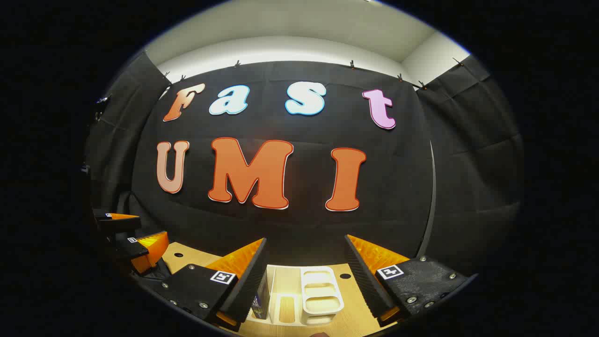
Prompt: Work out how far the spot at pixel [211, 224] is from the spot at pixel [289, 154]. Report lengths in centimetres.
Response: 53 centimetres

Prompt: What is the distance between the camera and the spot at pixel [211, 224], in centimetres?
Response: 58 centimetres

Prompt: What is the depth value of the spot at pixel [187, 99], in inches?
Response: 23 inches

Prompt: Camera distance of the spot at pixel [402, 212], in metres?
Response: 0.62 metres

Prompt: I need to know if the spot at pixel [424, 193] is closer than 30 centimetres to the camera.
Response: no

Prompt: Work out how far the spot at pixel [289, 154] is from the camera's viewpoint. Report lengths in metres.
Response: 0.59 metres

